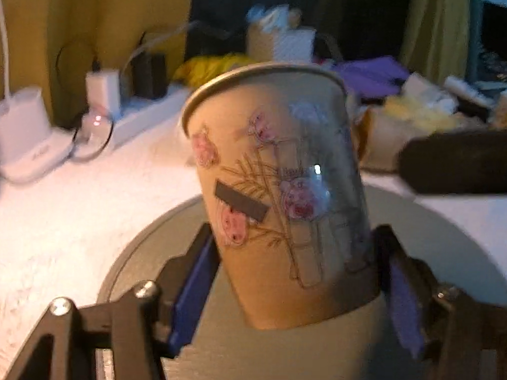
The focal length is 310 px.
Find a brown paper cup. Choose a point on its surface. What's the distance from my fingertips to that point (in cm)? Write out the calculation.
Where the fingertips would meet: pixel (293, 234), depth ~ 13.1 cm
Brown paper cup: pixel (269, 134), depth ~ 9.3 cm
Forward = object depth - fingertip depth = 9.3 - 13.1 = -3.8 cm
Right of the fingertips ~ -0.7 cm
Down from the fingertips ~ -4.1 cm
Distance = sqrt(forward**2 + right**2 + down**2) = sqrt((-3.8)**2 + (-0.7)**2 + (-4.1)**2) = 5.6 cm
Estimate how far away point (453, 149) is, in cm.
8.1
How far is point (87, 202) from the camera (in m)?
0.240
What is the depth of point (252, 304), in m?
0.091
